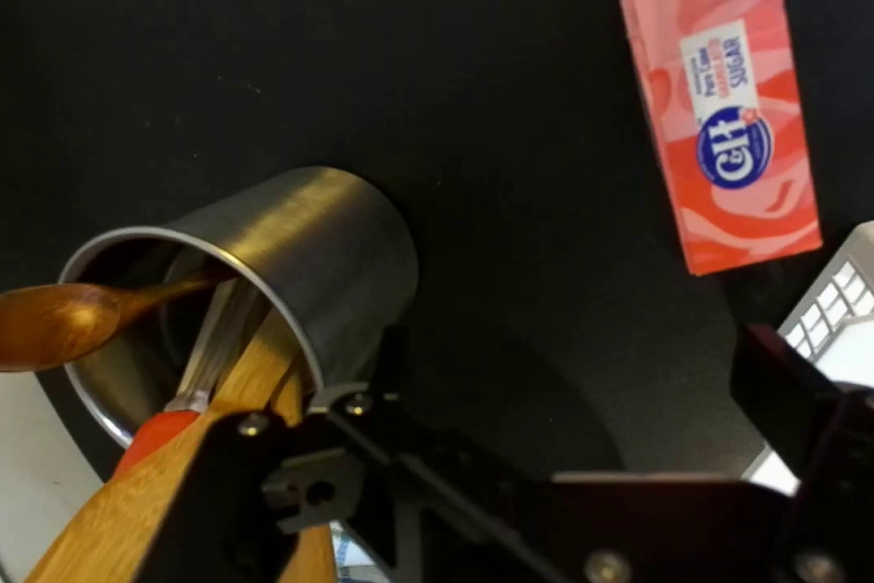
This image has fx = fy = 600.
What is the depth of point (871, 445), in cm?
9.6
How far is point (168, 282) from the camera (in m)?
0.298
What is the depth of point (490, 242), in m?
0.387
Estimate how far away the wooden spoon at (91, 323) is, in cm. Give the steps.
Real size ≈ 3.0 cm
Edges: (87, 283), (94, 350)
Size in pixels = √((94 − 87)² + (350 − 283)²) = 67 px
Distance = focal length × real size ÷ size in pixels = 600 × 3.0 ÷ 67 = 26.9 cm
